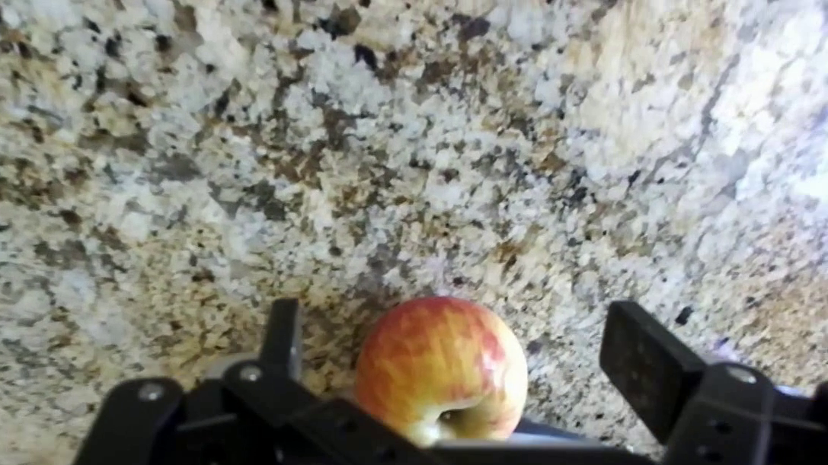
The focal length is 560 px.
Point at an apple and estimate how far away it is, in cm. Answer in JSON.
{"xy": [439, 386], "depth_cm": 23.9}
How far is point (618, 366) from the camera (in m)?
0.152
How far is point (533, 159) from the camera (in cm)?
27.0
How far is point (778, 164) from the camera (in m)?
0.288
